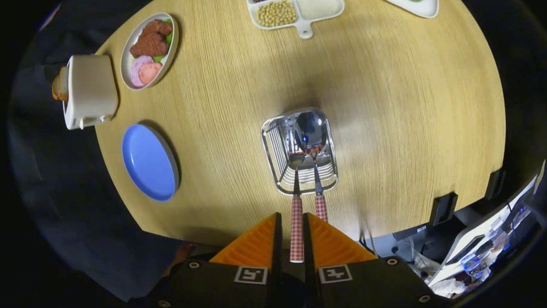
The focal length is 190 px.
Operator: Out of the point at (428,95) and the point at (212,135), which one is the farther away?
Robot: the point at (212,135)
Operator: depth of the shiny spoon bowl at (310,130)
Roughly is fine.
Robot: 283 millimetres
Operator: Compare the depth of the point at (250,66) and the blue plate at (149,161). Which is farther?
Robot: the blue plate at (149,161)
Operator: I'd like the distance from the camera to the point at (255,197). Roughly is fine.
Robot: 368 millimetres
Operator: I need to know: is the point at (342,36) nearer the camera than the point at (228,104) is?
Robot: yes
